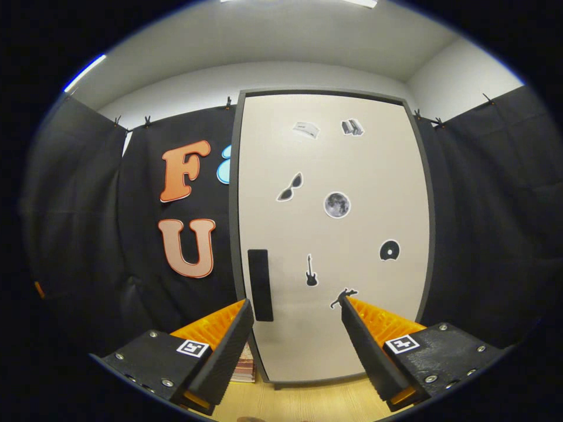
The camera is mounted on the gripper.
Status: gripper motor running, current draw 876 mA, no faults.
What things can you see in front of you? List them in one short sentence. I can see a pale door-like panel with stickers and a dark handle, black curtains held by clips, large cut-out letters, a ceiling light and a wooden floor.
Find the distance between point (369, 334) and the camera. (in centimeters) Estimated at 8.4 centimeters.
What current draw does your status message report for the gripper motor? 876 mA
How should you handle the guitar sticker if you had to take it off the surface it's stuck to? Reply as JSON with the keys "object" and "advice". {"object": "guitar sticker", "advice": "Lift one edge gently and peel slowly so the thin sticker doesn't tear."}
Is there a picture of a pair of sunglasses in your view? Yes, there is.
